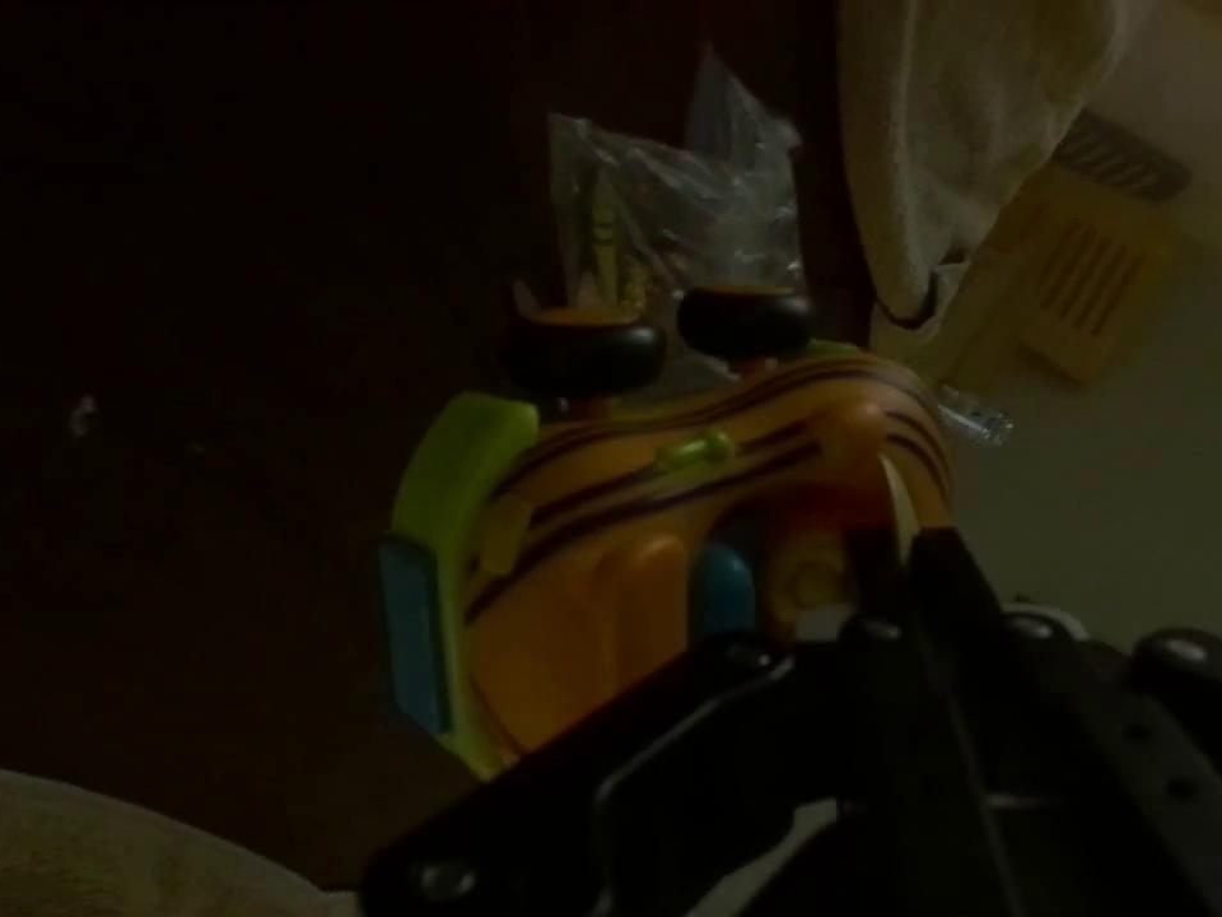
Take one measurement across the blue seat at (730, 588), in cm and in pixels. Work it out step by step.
Physical span ≈ 1.0 cm
Edge pixels: (690, 592), (754, 587)
Apparent span = sqrt((754 - 690)^2 + (592 - 587)^2) = 64 px
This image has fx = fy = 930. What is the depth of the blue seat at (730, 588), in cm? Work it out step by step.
Depth = focal length * physical span / apparent span = 930 * 1.0 / 64 = 14.5 cm
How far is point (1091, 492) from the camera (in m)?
1.713
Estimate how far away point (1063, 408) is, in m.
1.764
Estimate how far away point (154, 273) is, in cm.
21.1
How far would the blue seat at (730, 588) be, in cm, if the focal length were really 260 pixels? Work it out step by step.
Depth = focal length * physical span / apparent span = 260 * 1.0 / 64 = 4.1 cm
